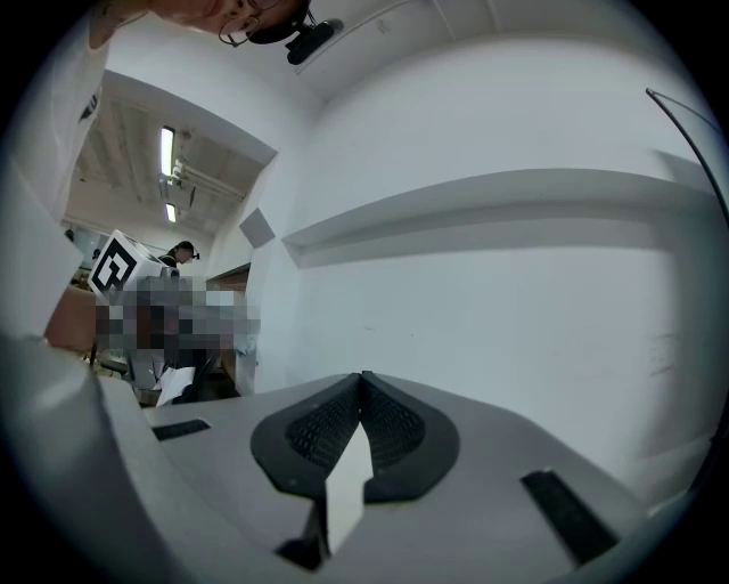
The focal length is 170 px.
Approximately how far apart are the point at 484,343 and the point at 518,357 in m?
0.237

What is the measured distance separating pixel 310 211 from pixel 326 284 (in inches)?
30.64

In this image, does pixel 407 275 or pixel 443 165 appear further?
pixel 407 275

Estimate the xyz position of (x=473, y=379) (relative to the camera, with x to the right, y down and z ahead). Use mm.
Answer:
(693, 581, 913)

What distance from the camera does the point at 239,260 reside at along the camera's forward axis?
3.093 metres

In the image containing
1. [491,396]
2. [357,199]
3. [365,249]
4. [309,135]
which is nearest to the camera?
[491,396]

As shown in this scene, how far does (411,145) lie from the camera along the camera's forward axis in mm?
1099

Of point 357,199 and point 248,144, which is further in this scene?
point 248,144

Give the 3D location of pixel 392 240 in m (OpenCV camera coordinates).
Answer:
(0.243, -0.416, 1.451)

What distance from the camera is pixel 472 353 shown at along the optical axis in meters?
0.957

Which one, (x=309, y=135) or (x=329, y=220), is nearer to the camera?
(x=329, y=220)

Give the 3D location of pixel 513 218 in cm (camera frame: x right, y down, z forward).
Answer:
(106.1, -49.7, 95.0)

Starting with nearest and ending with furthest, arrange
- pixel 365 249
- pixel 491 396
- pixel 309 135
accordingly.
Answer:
pixel 491 396
pixel 365 249
pixel 309 135

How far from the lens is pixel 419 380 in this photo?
42.89 inches

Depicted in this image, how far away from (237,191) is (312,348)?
640.9 cm

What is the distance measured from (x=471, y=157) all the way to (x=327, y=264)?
5.152 feet

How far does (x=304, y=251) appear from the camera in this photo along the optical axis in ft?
6.911

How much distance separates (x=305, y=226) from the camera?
64.32 inches

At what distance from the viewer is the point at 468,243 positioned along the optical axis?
110.6 cm

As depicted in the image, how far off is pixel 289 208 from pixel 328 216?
2.853ft

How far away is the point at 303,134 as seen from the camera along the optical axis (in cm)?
213.9

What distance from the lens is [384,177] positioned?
3.883ft

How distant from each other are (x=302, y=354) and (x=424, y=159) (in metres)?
2.121
